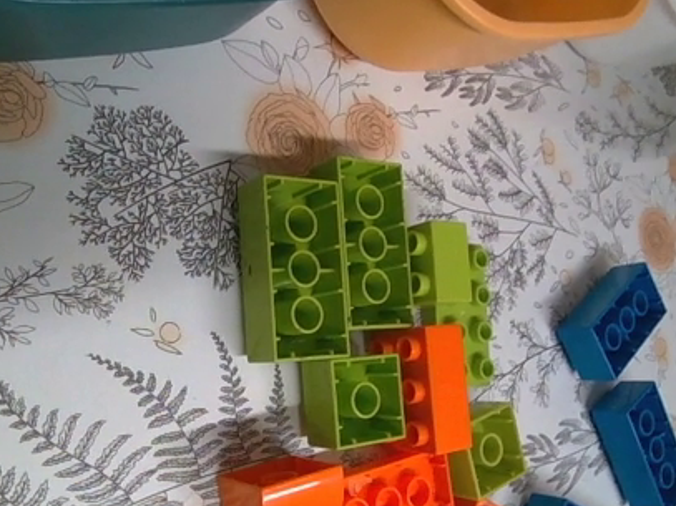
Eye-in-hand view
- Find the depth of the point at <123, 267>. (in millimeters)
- around 209mm
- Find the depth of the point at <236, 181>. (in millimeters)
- around 240mm
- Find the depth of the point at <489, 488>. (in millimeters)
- around 261mm
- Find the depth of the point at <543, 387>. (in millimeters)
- around 325mm
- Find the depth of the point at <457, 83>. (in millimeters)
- around 321mm
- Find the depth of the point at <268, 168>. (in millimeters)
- around 249mm
